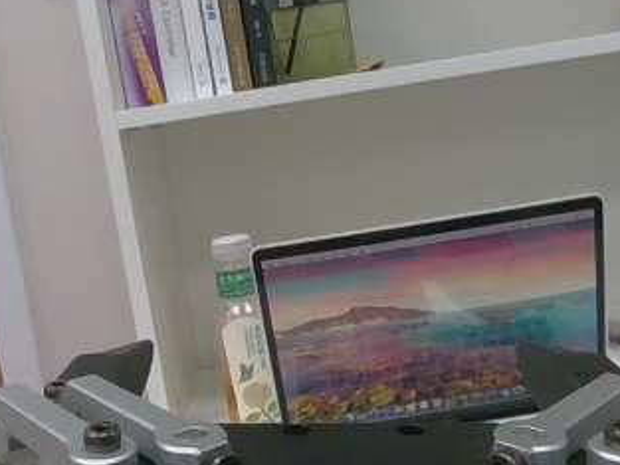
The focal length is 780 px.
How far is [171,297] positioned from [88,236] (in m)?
0.172

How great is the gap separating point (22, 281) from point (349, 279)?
53.5 cm

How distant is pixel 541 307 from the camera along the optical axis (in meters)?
0.689

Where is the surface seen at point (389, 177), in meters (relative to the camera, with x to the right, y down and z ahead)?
(0.103, -0.072, 1.008)

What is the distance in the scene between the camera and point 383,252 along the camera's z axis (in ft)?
2.159

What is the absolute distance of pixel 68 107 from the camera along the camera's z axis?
982mm

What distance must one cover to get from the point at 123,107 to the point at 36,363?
0.416 metres

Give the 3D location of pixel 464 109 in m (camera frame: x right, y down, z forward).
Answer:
(0.199, -0.158, 0.996)

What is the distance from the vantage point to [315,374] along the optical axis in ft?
2.303

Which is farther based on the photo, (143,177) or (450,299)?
(143,177)

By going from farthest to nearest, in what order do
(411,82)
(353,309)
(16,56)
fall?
(16,56), (411,82), (353,309)

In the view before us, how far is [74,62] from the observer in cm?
97.2

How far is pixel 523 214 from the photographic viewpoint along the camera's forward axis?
0.657 meters

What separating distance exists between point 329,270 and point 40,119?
0.515 metres

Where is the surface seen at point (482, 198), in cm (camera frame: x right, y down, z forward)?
(22.3, -4.4, 101.2)

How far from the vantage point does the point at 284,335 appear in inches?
26.96

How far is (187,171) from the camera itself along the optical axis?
99.8 cm

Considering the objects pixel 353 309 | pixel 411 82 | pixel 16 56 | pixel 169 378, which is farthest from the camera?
pixel 16 56

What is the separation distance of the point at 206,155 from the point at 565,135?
464 mm

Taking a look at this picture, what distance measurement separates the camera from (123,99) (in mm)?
799

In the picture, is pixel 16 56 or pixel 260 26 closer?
pixel 260 26

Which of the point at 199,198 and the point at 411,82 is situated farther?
the point at 199,198

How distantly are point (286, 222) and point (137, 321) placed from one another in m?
0.289
